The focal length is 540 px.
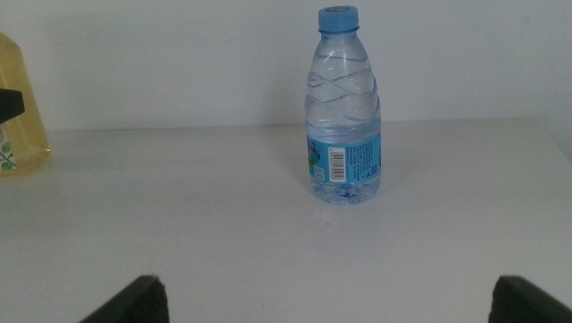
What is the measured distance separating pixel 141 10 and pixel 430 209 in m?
0.382

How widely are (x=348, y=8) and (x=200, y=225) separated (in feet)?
0.725

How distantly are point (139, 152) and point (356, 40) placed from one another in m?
0.300

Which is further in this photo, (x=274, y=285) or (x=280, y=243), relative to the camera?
(x=280, y=243)

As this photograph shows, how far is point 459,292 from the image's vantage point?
0.373m

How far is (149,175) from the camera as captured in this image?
1.858ft

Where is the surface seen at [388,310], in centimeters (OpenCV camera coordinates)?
(6.9, 10.0, 36.2)

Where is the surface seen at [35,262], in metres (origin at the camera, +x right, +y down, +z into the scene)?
(-0.201, 0.081, 0.439)

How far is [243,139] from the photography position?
63.3 cm

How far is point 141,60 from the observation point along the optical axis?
2.099ft

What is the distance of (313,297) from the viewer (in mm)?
381

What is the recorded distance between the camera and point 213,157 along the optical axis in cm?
59.5

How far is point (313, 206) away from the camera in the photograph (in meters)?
0.491

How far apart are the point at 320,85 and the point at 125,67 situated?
296 mm

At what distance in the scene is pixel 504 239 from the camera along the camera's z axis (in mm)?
424

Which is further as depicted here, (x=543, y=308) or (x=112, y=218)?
(x=112, y=218)

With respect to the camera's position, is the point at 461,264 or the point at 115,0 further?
the point at 115,0

